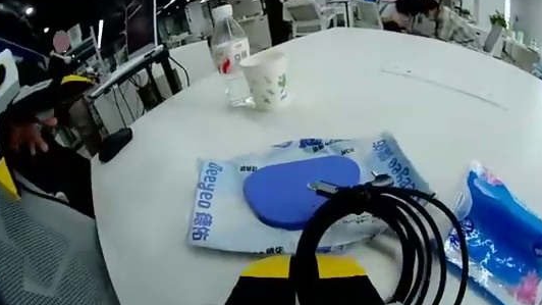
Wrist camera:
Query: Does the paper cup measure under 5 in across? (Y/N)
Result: Y
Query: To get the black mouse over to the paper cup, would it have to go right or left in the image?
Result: Right
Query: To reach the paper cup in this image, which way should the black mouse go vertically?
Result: Up
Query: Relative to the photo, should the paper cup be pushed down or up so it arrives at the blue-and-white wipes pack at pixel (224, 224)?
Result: Down
